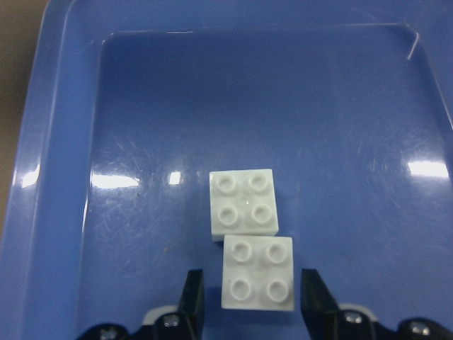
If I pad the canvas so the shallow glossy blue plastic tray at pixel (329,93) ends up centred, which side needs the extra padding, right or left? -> Right
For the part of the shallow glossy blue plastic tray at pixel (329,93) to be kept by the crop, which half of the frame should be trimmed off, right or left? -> Left
